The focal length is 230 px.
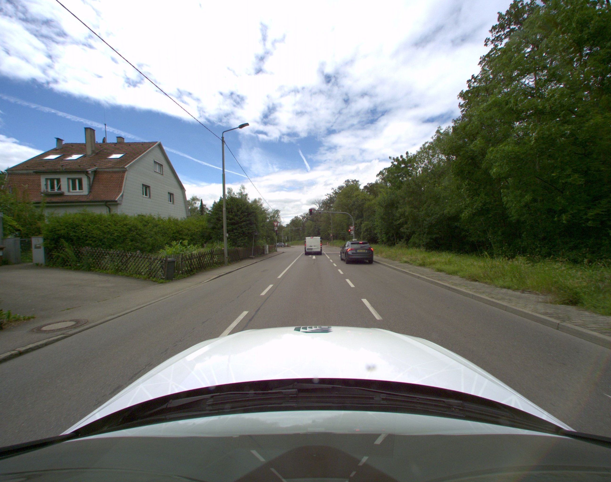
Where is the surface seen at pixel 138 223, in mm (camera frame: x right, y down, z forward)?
(-9994, -904, 13330)

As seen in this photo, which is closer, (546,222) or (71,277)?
(71,277)

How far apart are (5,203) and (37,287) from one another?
10493 mm

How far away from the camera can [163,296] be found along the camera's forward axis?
23.4 feet

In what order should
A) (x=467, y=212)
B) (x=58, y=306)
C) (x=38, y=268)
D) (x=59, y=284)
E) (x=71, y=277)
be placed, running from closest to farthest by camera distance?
(x=58, y=306) → (x=59, y=284) → (x=71, y=277) → (x=38, y=268) → (x=467, y=212)

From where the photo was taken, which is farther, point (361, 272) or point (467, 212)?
point (467, 212)

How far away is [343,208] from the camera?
165ft

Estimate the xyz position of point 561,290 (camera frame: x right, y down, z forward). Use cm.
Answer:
(543, 108, 494)

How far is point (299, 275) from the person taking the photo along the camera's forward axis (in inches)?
405

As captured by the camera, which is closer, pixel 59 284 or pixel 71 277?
pixel 59 284

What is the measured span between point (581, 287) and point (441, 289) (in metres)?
2.87

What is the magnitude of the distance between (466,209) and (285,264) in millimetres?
12027

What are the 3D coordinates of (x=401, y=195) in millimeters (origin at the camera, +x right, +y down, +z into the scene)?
(9752, -4642, 24257)

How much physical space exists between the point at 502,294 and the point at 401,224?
76.6 feet

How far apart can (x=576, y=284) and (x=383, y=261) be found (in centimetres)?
1028

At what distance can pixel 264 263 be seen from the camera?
17.4m

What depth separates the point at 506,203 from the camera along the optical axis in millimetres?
11389

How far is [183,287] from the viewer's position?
8.68m

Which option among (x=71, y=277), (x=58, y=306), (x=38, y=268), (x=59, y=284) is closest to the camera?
(x=58, y=306)

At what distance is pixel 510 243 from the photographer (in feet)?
46.5

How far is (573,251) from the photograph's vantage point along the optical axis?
31.8ft

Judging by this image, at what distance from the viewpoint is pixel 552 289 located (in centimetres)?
521

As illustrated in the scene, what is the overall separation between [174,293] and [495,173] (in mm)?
13878
